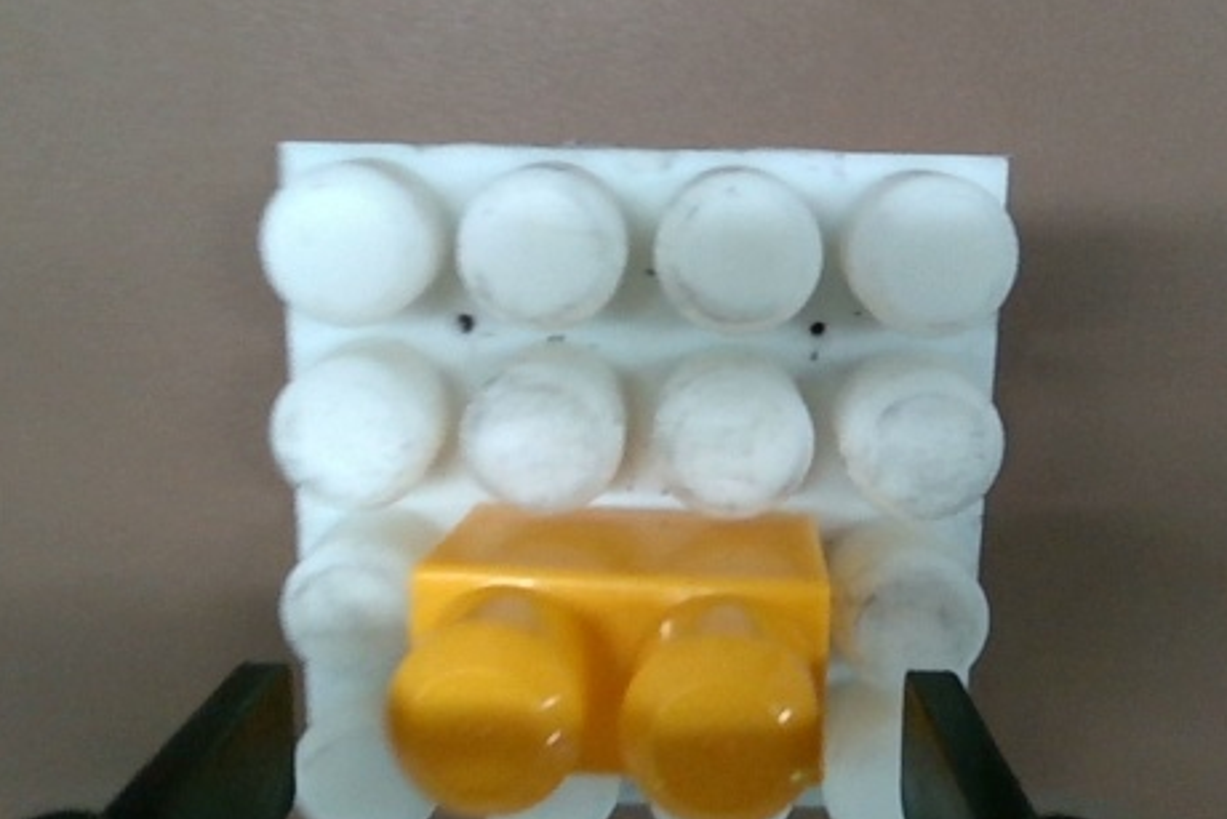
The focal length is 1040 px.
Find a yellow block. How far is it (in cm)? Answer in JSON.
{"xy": [649, 646], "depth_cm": 14.6}
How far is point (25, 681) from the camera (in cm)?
20.2
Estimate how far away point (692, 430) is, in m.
0.161
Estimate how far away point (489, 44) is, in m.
0.181
